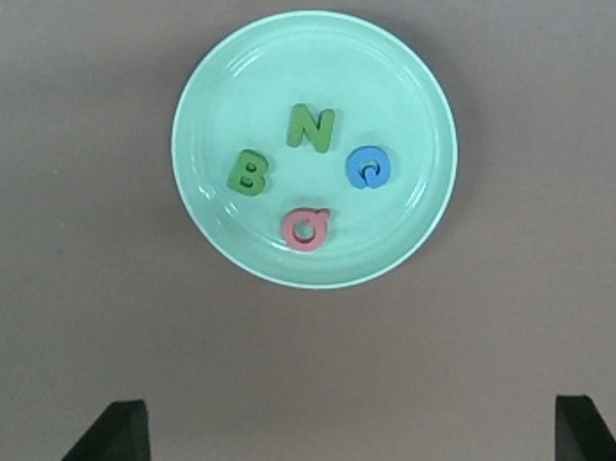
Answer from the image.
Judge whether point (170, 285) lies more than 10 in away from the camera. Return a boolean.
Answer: True
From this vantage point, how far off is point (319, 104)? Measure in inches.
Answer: 19.2
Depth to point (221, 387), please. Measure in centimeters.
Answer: 57.7
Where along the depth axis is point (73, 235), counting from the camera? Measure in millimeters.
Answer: 549
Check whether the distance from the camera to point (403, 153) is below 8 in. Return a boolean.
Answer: False
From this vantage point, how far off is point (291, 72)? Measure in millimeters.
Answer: 483
